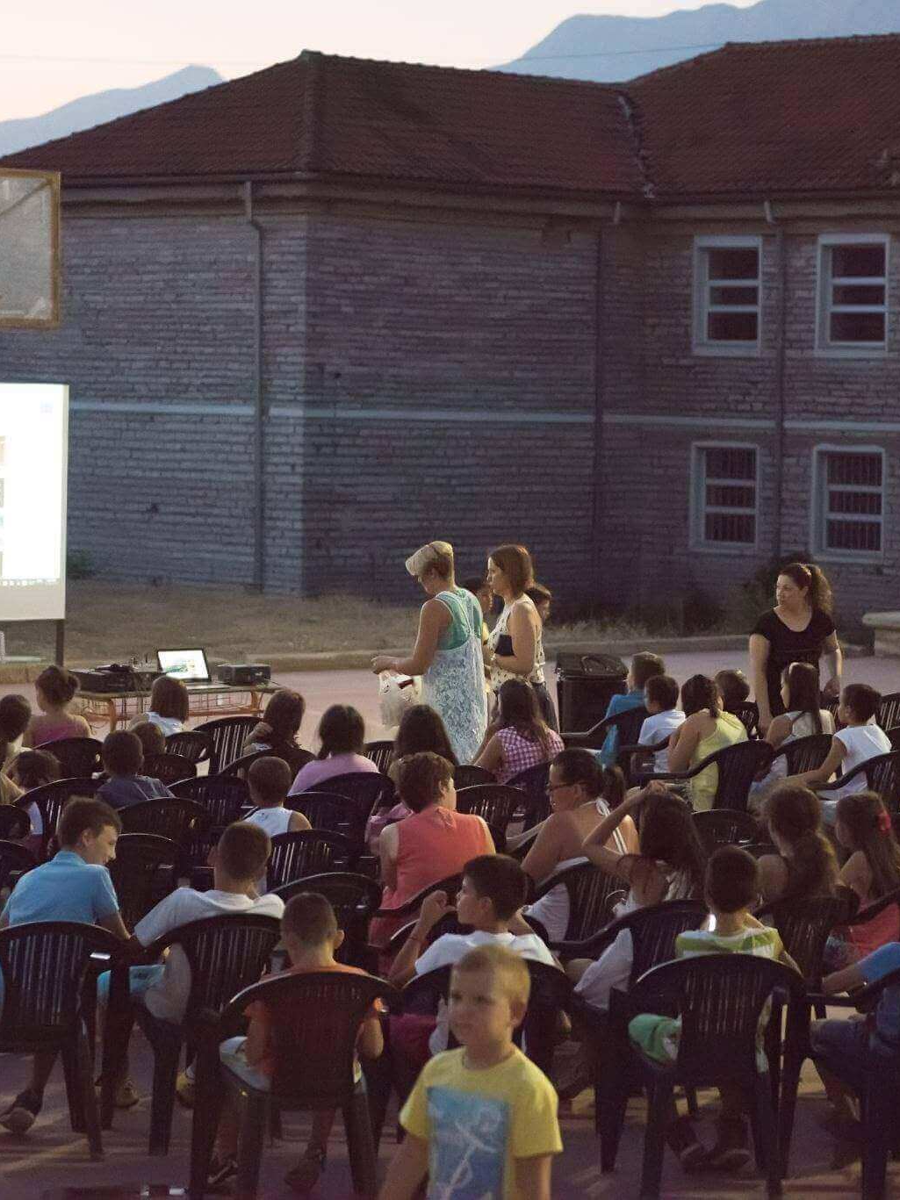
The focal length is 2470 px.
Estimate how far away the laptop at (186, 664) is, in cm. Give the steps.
Edge pixels: (158, 667), (208, 665)
Actual size ≈ 35.4 cm
Size in pixels = √((208 − 158)² + (667 − 665)²) = 50 px
Depth = focal length × actual size ÷ size in pixels = 2470 × 35.4 ÷ 50 = 1748.8 cm
